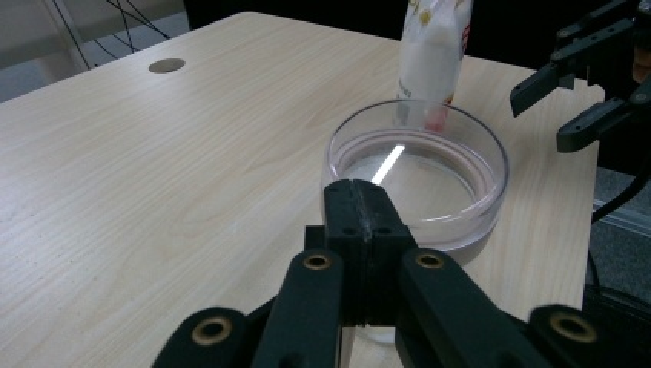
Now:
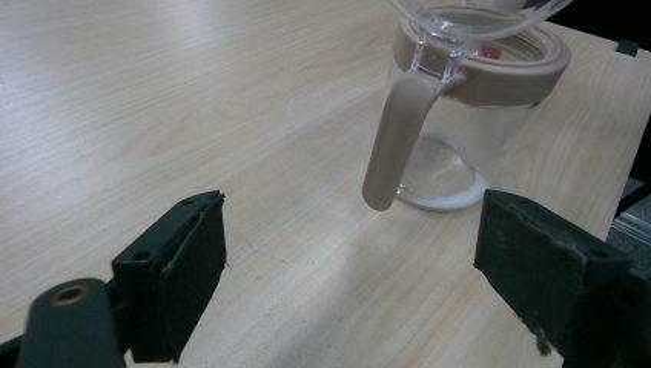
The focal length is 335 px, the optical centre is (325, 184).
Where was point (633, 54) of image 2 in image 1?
[571, 87]
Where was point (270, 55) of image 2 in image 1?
[212, 158]
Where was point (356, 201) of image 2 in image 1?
hidden
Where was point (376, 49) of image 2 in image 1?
[322, 128]
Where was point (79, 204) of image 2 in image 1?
out of view
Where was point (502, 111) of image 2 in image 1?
hidden
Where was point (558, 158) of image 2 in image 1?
[517, 238]
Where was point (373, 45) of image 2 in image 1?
[318, 123]
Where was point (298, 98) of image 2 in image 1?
[244, 213]
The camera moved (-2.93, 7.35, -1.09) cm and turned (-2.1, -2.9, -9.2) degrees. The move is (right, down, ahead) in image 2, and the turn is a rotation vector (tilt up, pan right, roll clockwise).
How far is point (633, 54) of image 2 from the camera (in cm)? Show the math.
Same point in image 1: (571, 87)
Lens distortion: small
Without the rotation = (571, 87) rotated by (2.1, 2.9, 9.2) degrees = (615, 114)
Parallax in y = 114 − 54 = 60 px
Pixels from centre = 114 − 184 = -70 px
Depth = (focal length × move down − pixels from centre × move ahead) / parallax = (335 × 7.35 − (-70) × (-1.09)) / 60 = (2462.25 − 76.3) / 60 = 2385.95 / 60 = 39.8 cm
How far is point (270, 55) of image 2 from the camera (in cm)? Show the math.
Same point in image 1: (212, 158)
Lens distortion: small
Without the rotation = (212, 158) rotated by (2.1, 2.9, 9.2) degrees = (237, 130)
Parallax in y = 130 − 55 = 75 px
Pixels from centre = 130 − 184 = -54 px
Depth = (focal length × move down − pixels from centre × move ahead) / parallax = (335 × 7.35 − (-54) × (-1.09)) / 75 = (2462.25 − 58.86) / 75 = 2403.39 / 75 = 32.0 cm
